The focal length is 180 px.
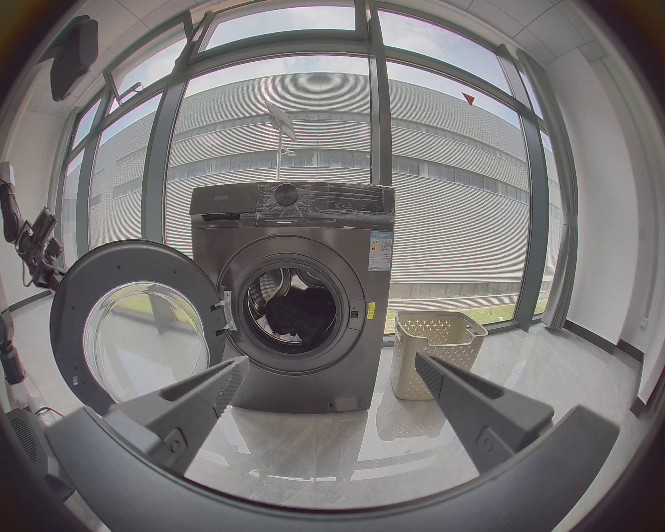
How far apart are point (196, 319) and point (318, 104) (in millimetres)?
1291

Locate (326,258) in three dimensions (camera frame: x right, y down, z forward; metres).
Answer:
(-0.014, -0.020, 0.494)

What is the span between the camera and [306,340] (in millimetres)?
571

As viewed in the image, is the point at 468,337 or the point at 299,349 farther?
the point at 468,337

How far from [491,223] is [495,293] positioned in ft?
1.87

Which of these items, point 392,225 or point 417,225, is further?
point 417,225

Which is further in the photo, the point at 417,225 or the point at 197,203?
the point at 417,225

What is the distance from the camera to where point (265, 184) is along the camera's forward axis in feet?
1.46

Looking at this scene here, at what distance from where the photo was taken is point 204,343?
15.98 inches

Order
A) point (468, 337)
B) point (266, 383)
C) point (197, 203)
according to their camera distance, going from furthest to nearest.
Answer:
point (468, 337)
point (266, 383)
point (197, 203)

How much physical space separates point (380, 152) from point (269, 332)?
38.40 inches

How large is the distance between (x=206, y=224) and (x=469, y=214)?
1.43 m

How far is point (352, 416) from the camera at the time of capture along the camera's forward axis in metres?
0.60

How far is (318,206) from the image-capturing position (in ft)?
1.49

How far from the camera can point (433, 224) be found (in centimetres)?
102.2

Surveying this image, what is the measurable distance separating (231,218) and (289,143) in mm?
786

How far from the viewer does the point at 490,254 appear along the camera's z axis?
1082mm

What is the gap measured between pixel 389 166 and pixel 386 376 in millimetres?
1088

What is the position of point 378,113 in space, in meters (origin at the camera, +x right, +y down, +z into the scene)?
(0.255, -0.831, 0.781)

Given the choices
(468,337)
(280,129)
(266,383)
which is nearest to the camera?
(266,383)

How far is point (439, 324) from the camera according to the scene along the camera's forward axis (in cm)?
82.1

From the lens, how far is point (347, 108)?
2.985 feet

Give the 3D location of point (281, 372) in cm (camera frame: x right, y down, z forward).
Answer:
(-17.1, 36.5, 55.0)
